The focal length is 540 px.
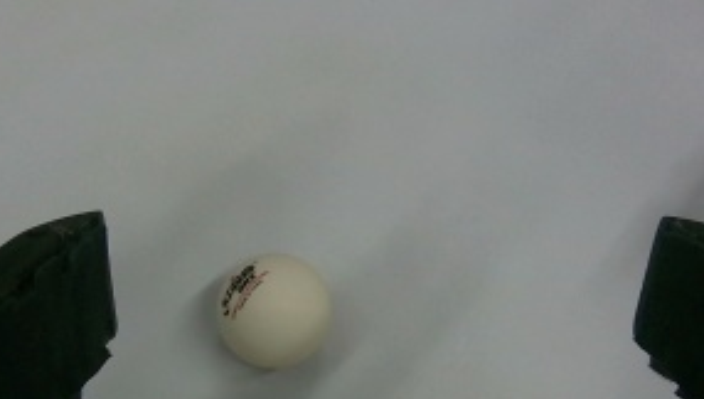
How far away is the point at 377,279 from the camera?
0.222m

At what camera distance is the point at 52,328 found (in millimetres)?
68

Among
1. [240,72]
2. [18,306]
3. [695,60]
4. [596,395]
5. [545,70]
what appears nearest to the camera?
[18,306]

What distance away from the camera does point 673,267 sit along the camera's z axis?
81 mm

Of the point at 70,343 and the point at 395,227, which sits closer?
the point at 70,343

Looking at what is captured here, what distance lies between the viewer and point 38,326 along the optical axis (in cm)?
6.6

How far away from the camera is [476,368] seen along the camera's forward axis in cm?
21.1

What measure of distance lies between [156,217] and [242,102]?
71mm

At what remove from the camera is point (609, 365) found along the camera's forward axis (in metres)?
0.221

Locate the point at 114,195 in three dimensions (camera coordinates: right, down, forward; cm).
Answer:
(-10.0, -0.2, 21.9)

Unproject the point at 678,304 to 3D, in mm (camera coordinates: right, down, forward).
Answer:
(48, 15, 80)

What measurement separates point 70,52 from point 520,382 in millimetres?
248

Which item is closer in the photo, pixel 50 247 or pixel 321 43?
pixel 50 247

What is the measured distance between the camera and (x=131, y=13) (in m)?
0.266

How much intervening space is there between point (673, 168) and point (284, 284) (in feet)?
0.710

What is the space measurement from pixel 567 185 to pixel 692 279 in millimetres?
193

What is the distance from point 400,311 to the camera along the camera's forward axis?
0.217 meters

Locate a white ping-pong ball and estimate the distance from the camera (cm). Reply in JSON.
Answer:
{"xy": [274, 311], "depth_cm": 17.1}
